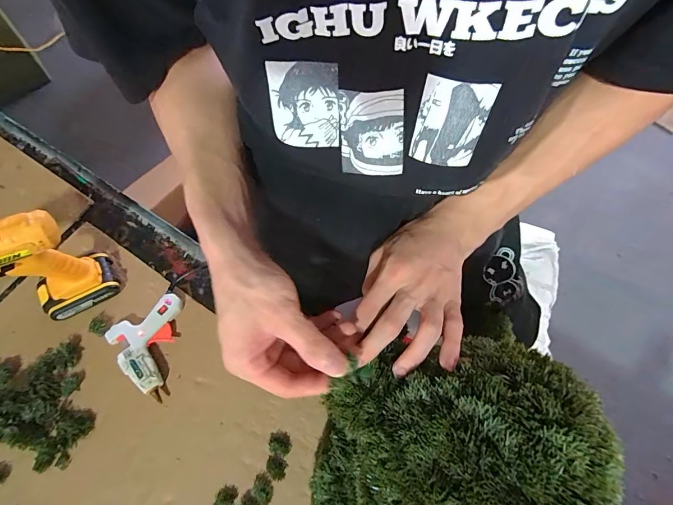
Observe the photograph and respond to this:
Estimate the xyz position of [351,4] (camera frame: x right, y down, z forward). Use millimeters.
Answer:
(8, -144, 221)

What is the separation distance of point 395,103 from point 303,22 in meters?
0.080

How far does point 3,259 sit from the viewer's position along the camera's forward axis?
412mm

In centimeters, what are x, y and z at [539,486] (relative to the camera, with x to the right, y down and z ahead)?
(11.9, 13.8, 23.3)

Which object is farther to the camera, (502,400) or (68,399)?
(68,399)

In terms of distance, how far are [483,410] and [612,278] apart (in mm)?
1880

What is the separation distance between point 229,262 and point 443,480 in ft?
0.677

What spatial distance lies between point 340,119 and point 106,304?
50.6 centimetres

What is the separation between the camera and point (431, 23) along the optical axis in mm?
223

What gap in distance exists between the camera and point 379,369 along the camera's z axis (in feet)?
1.043

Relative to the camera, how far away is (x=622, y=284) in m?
1.735

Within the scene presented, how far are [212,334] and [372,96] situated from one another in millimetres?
454

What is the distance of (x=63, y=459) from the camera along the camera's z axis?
19.61 inches

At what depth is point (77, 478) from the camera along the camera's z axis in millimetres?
494

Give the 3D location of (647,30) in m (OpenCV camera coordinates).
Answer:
(0.214, -0.154, 0.278)

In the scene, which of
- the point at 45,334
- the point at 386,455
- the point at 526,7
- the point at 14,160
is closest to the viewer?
the point at 526,7

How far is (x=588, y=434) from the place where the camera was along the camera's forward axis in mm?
250

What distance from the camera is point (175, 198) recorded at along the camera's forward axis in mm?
1150

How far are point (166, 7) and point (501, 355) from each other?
0.378m

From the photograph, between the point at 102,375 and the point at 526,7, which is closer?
the point at 526,7

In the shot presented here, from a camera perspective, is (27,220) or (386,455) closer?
(386,455)

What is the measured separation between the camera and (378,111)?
27.5 cm

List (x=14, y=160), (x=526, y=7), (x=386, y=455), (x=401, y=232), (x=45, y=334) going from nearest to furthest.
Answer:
(x=526, y=7) < (x=386, y=455) < (x=401, y=232) < (x=45, y=334) < (x=14, y=160)
